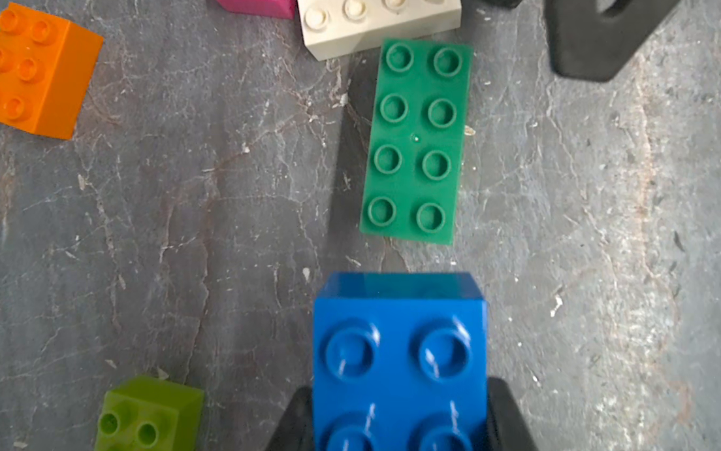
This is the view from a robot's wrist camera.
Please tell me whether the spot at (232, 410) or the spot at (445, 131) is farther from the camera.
spot at (232, 410)
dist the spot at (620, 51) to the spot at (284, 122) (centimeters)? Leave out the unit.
13.6
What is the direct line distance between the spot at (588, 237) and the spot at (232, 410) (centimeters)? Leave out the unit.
16.3
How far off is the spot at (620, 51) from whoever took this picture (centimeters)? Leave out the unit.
9.4
